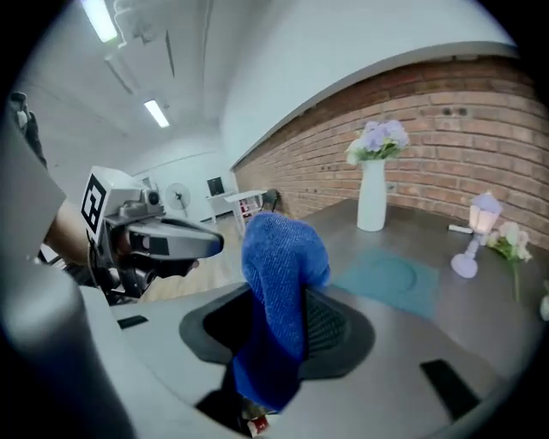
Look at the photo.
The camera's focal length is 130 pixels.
- Is the blue cloth near [279, 256] nearer than 7 centimeters to the camera or not?
A) No B) Yes
- A)
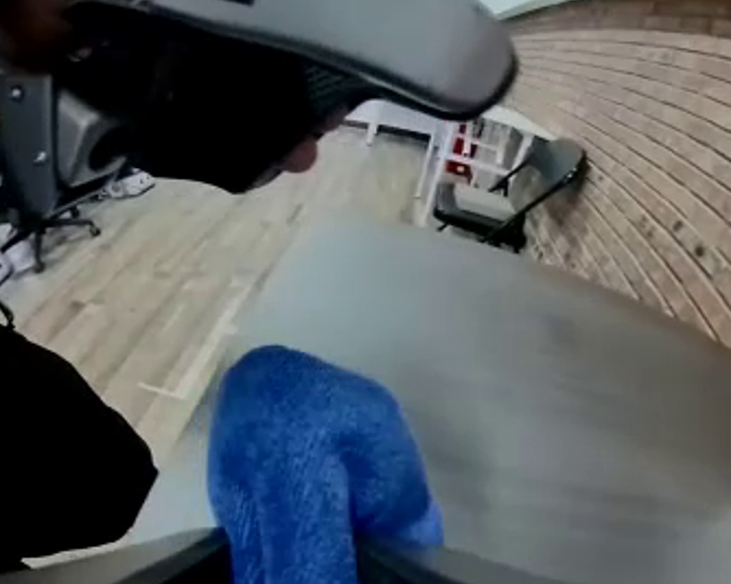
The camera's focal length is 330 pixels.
- Is the cloth near [298, 512] nearer than 12 centimeters to the camera or not?
A) Yes B) No
- A)
